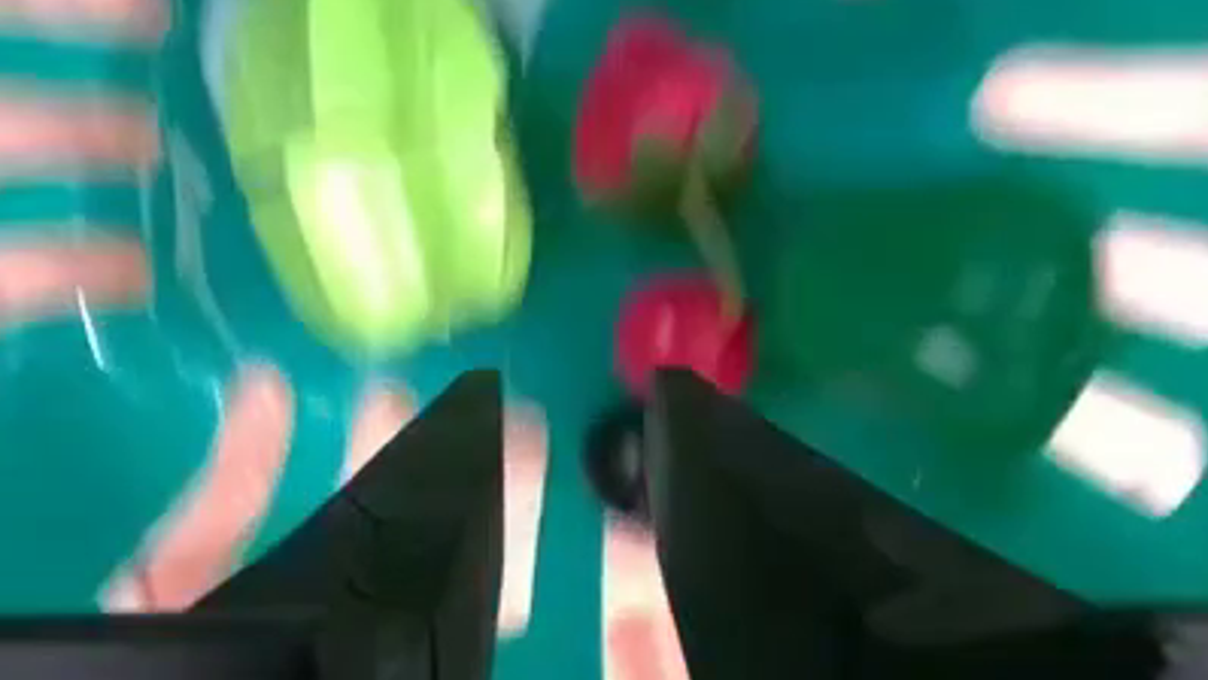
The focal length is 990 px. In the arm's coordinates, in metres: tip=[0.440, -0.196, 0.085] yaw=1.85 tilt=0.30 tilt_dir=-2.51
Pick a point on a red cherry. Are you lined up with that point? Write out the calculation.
Red cherry: pixel (678, 326)
Going straight down, the gripper lands at: (594, 300)
Error right in the image: about 0.015 m
Error up in the image: about -0.002 m
Image right, in the arm's axes = (cos(yaw), sin(yaw)) = (cos(1.85), sin(1.85)) = (-0.276, 0.961)
Image up, in the arm's axes = (-sin(yaw), cos(yaw)) = (-0.961, -0.276)
Move = error right * image right + error up * image up = 0.015 * (-0.276, 0.961) + (-0.002) * (-0.961, -0.276) = (-0.002, 0.015) m
Target = tip + move = (0.440, -0.196) + (-0.002, 0.015) = (0.438, -0.181) m
Distance to move = sqrt((-0.002)^2 + 0.015^2) = 0.015 m
Lined up (within 0.02 m)? 0.015 < 0.02, so yes
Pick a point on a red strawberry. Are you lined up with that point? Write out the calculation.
Red strawberry: pixel (666, 119)
Going straight down, the gripper lands at: (594, 300)
Error right in the image: about 0.012 m
Error up in the image: about 0.033 m
Image right, in the arm's axes = (cos(yaw), sin(yaw)) = (cos(1.85), sin(1.85)) = (-0.276, 0.961)
Image up, in the arm's axes = (-sin(yaw), cos(yaw)) = (-0.961, -0.276)
Move = error right * image right + error up * image up = 0.012 * (-0.276, 0.961) + 0.033 * (-0.961, -0.276) = (-0.035, 0.002) m
Target = tip + move = (0.440, -0.196) + (-0.035, 0.002) = (0.405, -0.194) m
Distance to move = sqrt((-0.035)^2 + 0.002^2) = 0.035 m
Lined up (within 0.02 m)? 0.035 >= 0.02, so no
